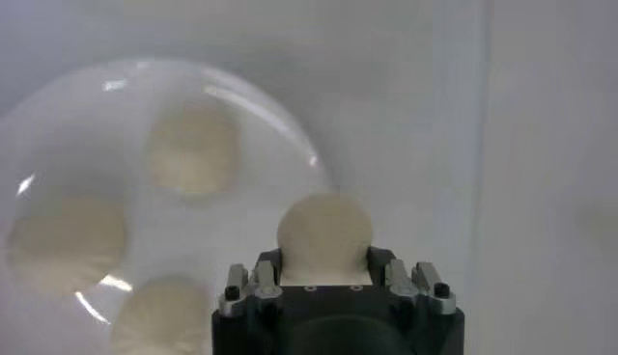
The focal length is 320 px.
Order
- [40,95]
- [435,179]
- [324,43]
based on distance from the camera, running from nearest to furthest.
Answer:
[40,95]
[324,43]
[435,179]

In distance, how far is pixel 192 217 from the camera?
1.032ft

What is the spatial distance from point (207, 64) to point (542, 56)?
1.503 feet

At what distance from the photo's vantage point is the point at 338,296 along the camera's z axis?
0.507 ft

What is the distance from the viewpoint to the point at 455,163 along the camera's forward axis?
42.8cm

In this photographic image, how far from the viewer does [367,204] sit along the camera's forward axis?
1.264 ft

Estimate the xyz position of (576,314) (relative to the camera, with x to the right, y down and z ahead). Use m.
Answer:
(0.403, 0.198, 0.478)

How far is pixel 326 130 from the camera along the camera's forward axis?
364mm

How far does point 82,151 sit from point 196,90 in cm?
11.3

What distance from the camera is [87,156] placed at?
280 millimetres

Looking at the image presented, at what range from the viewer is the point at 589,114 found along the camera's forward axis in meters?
0.482

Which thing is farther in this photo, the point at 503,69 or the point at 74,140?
the point at 503,69

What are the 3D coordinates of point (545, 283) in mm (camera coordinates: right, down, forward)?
(340, 145, 458)

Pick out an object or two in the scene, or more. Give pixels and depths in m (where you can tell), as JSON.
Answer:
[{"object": "plate", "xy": [281, 125], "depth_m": 0.322}, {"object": "bun", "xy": [323, 233]}]

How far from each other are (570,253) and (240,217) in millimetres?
488

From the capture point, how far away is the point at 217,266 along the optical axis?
0.324 meters

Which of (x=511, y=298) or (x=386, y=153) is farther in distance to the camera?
(x=511, y=298)

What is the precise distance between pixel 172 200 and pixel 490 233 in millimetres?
402
